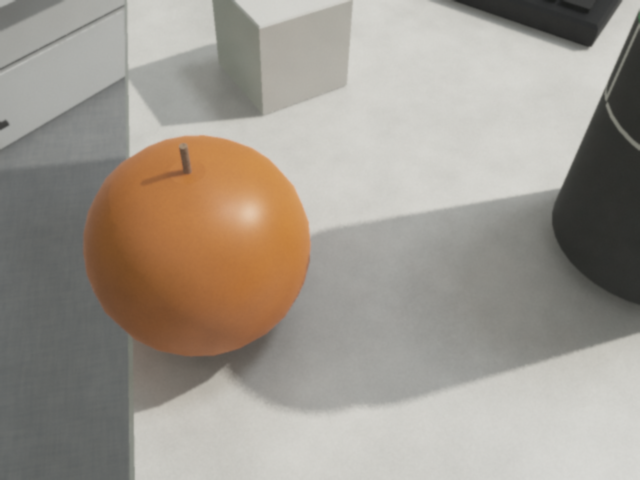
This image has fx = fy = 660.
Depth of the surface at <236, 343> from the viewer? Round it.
8 inches
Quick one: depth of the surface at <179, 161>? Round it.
8 inches
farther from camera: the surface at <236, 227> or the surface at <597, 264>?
the surface at <597, 264>
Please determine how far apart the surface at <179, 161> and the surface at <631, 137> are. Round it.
6 inches
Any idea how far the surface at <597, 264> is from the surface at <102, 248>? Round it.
7 inches
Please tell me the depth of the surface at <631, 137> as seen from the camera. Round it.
8 inches
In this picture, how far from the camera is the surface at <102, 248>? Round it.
8 inches
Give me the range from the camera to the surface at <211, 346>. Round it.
8 inches
